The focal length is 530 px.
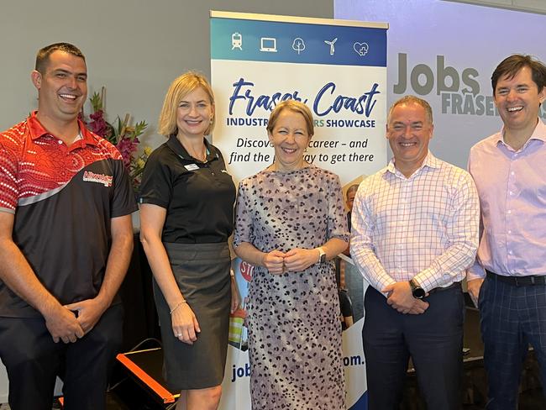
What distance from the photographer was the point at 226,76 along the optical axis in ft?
8.96

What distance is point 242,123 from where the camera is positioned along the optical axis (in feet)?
9.07

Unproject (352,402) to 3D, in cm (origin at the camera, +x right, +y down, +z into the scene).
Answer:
(44, 110, 294)

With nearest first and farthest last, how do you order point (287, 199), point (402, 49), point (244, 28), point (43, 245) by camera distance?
point (43, 245) → point (287, 199) → point (244, 28) → point (402, 49)

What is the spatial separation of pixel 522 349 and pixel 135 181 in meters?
2.68

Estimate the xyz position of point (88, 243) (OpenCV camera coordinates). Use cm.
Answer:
(-70, 15, 201)

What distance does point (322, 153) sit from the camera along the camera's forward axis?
2.89 metres

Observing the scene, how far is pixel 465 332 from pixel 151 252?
257cm

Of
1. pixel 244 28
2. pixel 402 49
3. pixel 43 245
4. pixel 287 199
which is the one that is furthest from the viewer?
pixel 402 49

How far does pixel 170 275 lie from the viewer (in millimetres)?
2059

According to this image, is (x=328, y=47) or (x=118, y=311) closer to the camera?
(x=118, y=311)

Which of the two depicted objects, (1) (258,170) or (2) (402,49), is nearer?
(1) (258,170)

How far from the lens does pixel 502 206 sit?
2229 mm

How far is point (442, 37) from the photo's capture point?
16.1 feet

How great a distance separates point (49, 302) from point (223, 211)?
2.40ft

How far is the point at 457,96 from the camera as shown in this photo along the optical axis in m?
4.97

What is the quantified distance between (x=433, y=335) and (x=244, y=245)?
86 cm

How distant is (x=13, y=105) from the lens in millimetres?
3812

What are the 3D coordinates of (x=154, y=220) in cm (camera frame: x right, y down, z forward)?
(-46, 6, 206)

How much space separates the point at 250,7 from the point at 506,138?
107 inches

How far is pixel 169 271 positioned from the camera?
6.75 feet

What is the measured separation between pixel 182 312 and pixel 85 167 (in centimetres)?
67
